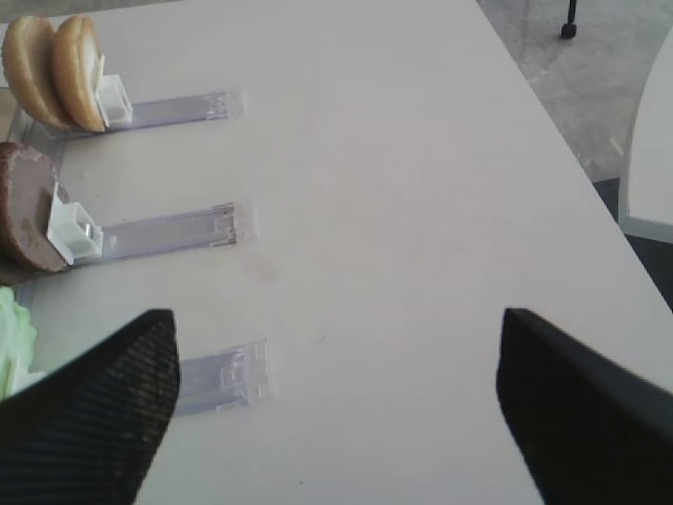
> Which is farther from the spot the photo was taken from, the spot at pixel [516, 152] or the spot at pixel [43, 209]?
The spot at pixel [516, 152]
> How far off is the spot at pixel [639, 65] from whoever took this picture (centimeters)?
Around 167.8 centimeters
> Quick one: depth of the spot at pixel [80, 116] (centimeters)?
Around 39.8 centimeters
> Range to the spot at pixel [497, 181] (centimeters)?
Around 40.1 centimeters
